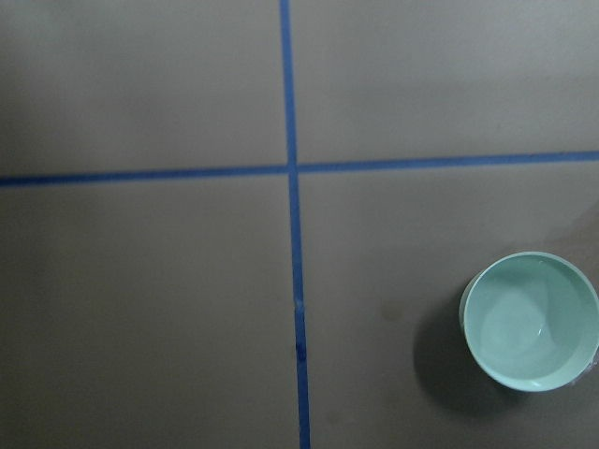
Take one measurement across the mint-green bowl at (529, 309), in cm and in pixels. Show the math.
Real size: about 12.3 cm
Opposite edges: (529, 252), (529, 391)
Apparent size = 391 - 252 = 139 px
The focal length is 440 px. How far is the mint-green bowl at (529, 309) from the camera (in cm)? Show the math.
Depth = focal length * real size / apparent size = 440 * 12.3 / 139 = 38.9 cm
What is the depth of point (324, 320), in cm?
41.9
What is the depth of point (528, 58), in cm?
43.3
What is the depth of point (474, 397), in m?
0.414
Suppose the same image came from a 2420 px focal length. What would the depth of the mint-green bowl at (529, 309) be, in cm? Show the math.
Depth = focal length * real size / apparent size = 2420 * 12.3 / 139 = 214.1 cm
